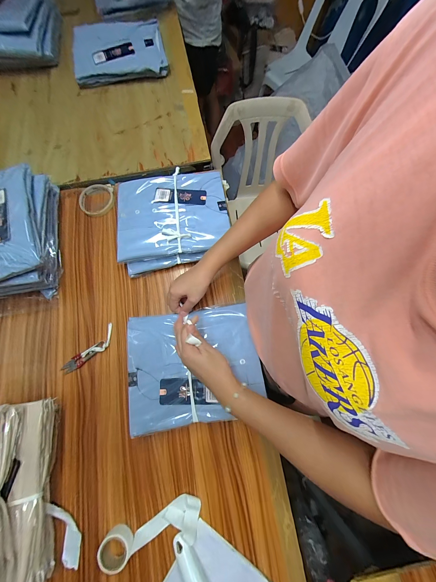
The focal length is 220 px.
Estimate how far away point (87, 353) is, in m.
0.45
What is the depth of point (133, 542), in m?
0.35
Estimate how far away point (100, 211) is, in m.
0.54
